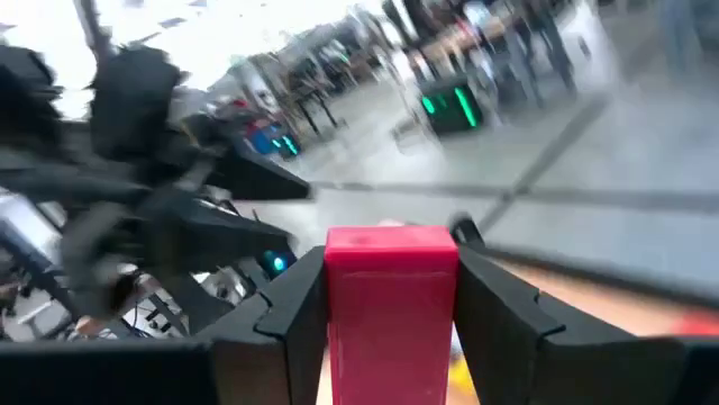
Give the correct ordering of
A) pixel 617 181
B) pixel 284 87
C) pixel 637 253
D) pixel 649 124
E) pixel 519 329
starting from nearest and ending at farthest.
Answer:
1. pixel 519 329
2. pixel 637 253
3. pixel 617 181
4. pixel 649 124
5. pixel 284 87

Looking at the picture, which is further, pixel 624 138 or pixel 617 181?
pixel 624 138

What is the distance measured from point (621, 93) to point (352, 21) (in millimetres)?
3280

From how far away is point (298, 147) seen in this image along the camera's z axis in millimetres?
5629

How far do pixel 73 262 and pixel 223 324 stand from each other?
149 mm

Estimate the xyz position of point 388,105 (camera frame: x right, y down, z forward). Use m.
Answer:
(0.447, -1.416, 5.431)

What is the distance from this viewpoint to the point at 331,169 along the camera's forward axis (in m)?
4.950

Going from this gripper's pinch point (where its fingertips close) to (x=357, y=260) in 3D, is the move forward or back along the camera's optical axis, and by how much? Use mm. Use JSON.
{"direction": "back", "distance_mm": 18}

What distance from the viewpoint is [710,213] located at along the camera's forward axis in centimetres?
145.3

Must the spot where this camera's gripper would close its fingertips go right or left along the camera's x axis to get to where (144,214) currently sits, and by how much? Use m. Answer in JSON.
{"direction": "left", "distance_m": 0.122}

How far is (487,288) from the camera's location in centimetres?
7.7

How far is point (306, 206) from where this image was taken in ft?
13.828

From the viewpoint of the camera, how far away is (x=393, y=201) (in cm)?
311.8

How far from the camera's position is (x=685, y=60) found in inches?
96.88

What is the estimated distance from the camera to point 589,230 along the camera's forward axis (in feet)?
5.591

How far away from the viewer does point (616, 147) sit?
2.139 metres

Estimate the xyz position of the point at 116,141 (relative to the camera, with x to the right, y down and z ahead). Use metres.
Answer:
(-0.147, -0.036, 0.220)

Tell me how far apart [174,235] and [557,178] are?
2.372 m

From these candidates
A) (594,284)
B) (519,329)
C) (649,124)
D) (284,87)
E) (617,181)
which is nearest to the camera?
(519,329)

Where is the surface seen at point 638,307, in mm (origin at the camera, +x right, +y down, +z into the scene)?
(301, 115, 386)

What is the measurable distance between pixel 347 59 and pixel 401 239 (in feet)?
17.065

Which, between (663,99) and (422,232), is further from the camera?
(663,99)

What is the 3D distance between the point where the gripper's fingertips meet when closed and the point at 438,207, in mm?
2584

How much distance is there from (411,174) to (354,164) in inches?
52.79

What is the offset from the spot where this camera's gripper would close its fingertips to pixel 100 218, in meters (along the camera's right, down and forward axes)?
(-0.135, -0.009, 0.066)

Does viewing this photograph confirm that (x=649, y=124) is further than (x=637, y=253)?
Yes

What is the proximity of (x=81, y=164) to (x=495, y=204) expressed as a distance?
2.318m
